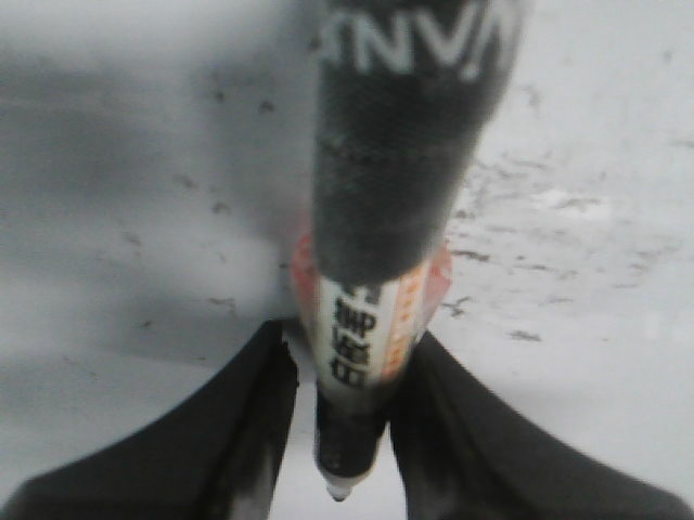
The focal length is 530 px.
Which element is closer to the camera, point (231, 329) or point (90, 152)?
point (90, 152)

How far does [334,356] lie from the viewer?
92mm

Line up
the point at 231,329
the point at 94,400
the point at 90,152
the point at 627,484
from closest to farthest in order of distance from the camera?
the point at 627,484 → the point at 90,152 → the point at 231,329 → the point at 94,400

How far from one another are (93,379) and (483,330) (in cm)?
10.3

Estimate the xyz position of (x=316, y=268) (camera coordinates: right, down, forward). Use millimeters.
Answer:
(-5, 5, 89)

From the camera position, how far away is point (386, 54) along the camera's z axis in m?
0.065

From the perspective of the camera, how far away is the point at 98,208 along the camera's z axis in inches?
3.89

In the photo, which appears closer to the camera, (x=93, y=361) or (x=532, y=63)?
(x=532, y=63)

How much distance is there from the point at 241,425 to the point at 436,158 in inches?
1.77

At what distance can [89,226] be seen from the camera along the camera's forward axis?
102 mm

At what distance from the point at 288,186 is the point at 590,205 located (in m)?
0.054

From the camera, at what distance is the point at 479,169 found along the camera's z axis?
90mm

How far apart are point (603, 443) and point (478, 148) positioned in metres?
0.122

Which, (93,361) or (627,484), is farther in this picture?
(93,361)

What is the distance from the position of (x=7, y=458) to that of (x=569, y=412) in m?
0.188

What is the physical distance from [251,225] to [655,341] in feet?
0.316

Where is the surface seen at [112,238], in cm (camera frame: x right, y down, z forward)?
(-4.6, 0.1, 10.5)

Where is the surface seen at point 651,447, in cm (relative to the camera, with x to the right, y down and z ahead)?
(9.3, 6.5, 16.5)

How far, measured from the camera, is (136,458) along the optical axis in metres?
0.062

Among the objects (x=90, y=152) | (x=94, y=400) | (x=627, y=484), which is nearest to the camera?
(x=627, y=484)

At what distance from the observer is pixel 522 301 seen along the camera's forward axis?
0.115 meters

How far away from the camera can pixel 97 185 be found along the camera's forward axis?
95 millimetres

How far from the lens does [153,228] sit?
0.102 metres
